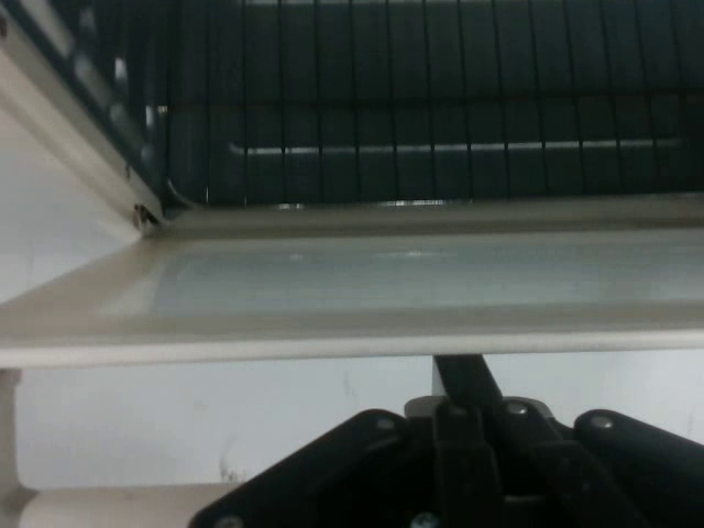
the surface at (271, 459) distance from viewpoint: 16.7 in
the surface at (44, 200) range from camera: 17.9 in
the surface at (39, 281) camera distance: 17.5 in
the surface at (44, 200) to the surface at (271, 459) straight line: 9.1 in
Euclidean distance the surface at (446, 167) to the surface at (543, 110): 2.9 in
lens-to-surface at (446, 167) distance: 16.7 in
